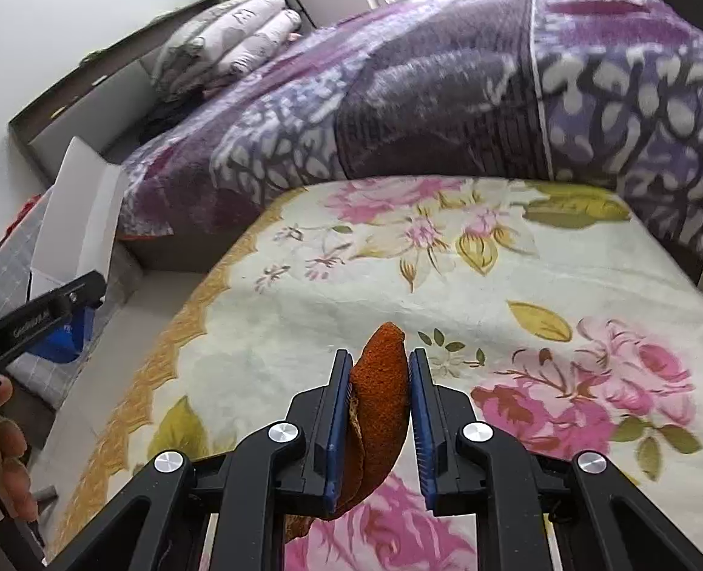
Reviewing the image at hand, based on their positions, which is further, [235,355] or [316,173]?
[316,173]

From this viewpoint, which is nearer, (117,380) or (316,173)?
(316,173)

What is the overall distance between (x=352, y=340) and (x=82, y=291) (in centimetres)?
20.3

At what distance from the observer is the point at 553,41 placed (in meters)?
0.336

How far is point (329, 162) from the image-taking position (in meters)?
0.489

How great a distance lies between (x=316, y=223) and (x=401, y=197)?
104 mm

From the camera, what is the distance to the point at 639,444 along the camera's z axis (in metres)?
0.150

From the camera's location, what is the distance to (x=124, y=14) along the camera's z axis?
4.377ft

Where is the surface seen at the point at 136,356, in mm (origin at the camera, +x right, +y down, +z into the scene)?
(-635, 212, 956)

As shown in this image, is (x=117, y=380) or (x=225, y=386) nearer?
(x=225, y=386)

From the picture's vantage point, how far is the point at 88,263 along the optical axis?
22.1cm

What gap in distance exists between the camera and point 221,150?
61.4 cm

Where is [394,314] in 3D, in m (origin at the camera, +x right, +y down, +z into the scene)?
(0.033, 0.022, 0.286)

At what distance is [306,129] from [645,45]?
45.6 cm

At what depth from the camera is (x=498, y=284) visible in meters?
0.263

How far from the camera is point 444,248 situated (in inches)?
12.32

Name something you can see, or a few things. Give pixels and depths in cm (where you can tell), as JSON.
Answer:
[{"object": "orange peel", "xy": [380, 390]}, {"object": "floral cloth", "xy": [444, 269], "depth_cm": 29.5}]

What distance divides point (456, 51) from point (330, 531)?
1.743 ft
